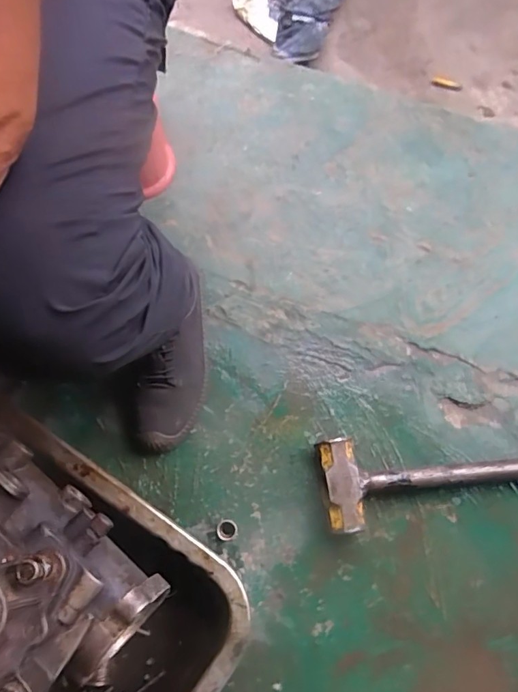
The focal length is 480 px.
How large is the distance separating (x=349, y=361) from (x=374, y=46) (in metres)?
0.671

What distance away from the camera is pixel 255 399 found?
25.09 inches

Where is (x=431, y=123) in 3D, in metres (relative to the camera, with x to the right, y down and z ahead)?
(0.277, -0.349, 0.841)

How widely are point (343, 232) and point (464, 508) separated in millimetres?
407

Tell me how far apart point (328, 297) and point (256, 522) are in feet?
1.044

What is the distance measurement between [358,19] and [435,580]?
0.992 meters

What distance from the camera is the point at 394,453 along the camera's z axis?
616 millimetres

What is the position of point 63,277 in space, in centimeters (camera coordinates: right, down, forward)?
(-9.2, -3.1, 23.1)

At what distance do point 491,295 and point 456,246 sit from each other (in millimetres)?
89

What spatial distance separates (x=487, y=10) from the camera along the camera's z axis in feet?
3.808

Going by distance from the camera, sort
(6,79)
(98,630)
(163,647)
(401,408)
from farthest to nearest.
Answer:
(401,408), (163,647), (98,630), (6,79)

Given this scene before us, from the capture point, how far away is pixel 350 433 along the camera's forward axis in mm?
623

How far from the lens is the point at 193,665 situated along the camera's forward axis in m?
0.509

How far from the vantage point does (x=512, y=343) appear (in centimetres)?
66.6

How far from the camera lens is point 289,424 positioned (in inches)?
24.63

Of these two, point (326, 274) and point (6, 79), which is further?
point (326, 274)

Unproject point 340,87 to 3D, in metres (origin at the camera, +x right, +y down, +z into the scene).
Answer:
(0.123, -0.385, 0.799)

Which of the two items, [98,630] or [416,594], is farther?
[416,594]

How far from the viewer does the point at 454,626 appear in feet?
1.808

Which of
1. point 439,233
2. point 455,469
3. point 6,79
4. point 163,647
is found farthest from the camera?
point 439,233

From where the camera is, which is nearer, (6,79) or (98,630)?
(6,79)

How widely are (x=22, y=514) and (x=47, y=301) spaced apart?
0.182 metres

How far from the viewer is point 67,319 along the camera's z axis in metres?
0.231
